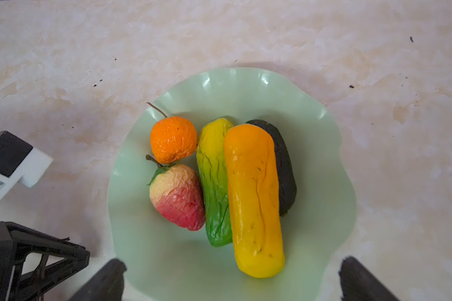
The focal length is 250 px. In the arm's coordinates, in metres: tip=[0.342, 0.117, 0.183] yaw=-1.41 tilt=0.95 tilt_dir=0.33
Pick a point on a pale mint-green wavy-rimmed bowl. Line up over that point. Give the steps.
Pale mint-green wavy-rimmed bowl: pixel (188, 274)
Where the gripper would land: (260, 266)
Gap right in the image ≈ -0.069 m
Gap up in the image ≈ -0.006 m
Image right, in the arm's axes = (cos(yaw), sin(yaw)) = (cos(-1.41), sin(-1.41)) = (0.160, -0.987)
Image up, in the arm's axes = (-sin(yaw), cos(yaw)) = (0.987, 0.160)
Move = gap right × image right + gap up × image up = -0.069 × (0.160, -0.987) + (-0.006) × (0.987, 0.160) = (-0.017, 0.067) m
New position = tip + move = (0.342, 0.117) + (-0.017, 0.067) = (0.325, 0.184) m
Length of the move = √((-0.017)² + 0.067²) = 0.069 m
Lined up already (within 0.02 m)? 0.069 ≥ 0.02, so no
